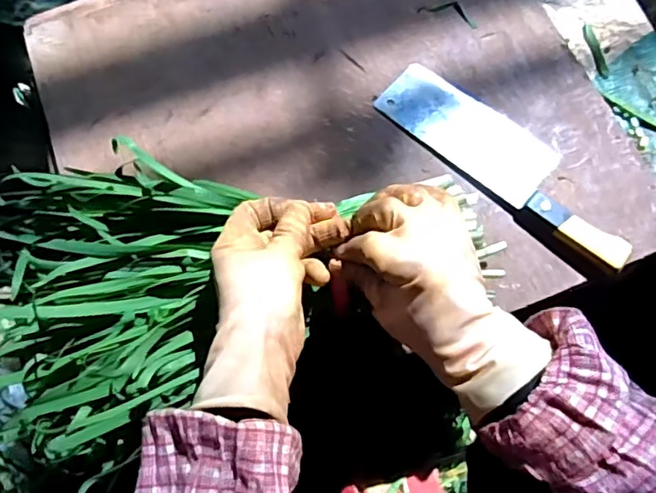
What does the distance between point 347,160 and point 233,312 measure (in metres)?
0.235

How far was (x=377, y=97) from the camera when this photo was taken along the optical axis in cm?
55.7

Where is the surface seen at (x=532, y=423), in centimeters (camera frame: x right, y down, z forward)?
(12.0, 10.4, 32.9)

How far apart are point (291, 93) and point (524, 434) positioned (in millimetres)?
384

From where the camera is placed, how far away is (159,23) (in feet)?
1.957

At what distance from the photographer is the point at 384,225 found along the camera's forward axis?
14.87 inches

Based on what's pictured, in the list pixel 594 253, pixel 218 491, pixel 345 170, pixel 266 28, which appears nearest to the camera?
pixel 218 491

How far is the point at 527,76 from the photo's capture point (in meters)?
0.564

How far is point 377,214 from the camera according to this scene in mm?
379

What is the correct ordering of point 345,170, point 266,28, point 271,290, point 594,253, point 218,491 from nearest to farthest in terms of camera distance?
point 218,491 < point 271,290 < point 594,253 < point 345,170 < point 266,28

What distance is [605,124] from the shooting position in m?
0.544

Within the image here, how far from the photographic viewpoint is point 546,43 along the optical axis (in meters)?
0.578

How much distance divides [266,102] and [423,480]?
1.627 feet

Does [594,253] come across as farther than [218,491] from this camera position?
Yes

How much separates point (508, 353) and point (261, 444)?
164mm

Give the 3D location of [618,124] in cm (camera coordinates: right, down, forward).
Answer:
(28.4, -11.9, 54.5)

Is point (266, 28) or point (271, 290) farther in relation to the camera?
point (266, 28)

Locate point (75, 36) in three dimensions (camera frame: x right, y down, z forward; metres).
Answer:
(-0.268, -0.222, 0.593)

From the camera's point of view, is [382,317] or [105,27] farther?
[105,27]

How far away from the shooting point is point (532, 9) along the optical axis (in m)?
0.591

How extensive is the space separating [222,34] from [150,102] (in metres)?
0.105

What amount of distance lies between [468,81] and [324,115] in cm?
15.0

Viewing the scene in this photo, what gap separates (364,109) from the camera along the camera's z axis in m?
0.553
